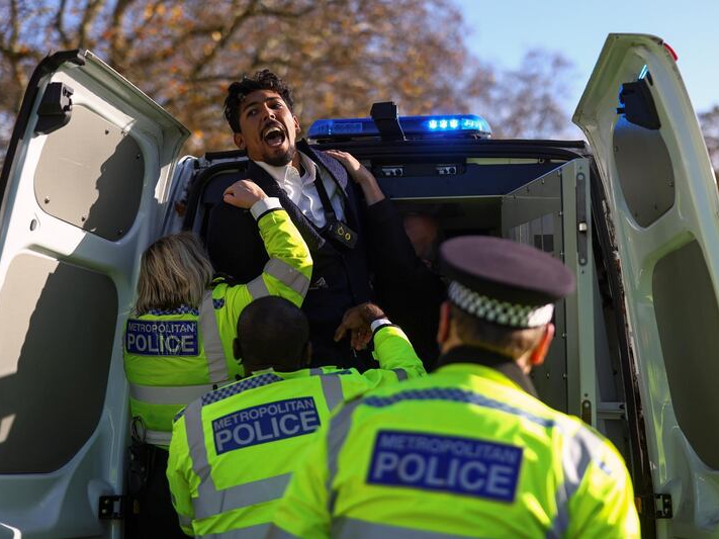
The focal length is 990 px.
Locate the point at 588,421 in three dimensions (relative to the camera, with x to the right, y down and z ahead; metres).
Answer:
(0.75, 0.50, 3.24)

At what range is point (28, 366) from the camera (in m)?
3.23

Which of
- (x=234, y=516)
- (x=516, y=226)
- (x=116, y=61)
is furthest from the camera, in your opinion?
(x=116, y=61)

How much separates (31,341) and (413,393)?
1.77 m

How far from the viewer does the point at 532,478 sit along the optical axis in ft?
5.94

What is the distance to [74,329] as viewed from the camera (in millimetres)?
3501

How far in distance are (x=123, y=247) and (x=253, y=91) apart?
918mm

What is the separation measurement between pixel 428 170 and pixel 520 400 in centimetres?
256

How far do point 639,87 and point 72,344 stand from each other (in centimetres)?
211

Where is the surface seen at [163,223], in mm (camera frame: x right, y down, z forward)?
(-818, -190, 4138)

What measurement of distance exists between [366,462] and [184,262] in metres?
1.98

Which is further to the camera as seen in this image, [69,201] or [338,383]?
[69,201]

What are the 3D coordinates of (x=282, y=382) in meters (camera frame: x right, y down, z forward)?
(-0.21, 0.31, 2.75)

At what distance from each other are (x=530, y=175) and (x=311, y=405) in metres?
1.97

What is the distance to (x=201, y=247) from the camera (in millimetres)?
3860

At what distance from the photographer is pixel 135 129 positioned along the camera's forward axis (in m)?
3.91

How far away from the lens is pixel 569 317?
3.33 meters

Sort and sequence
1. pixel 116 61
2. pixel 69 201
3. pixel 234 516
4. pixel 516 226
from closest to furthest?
1. pixel 234 516
2. pixel 69 201
3. pixel 516 226
4. pixel 116 61

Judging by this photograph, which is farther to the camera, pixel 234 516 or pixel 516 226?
pixel 516 226

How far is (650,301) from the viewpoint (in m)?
3.47

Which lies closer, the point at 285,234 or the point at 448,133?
the point at 285,234

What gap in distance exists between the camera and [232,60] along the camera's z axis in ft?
56.7

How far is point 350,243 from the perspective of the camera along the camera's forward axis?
163 inches
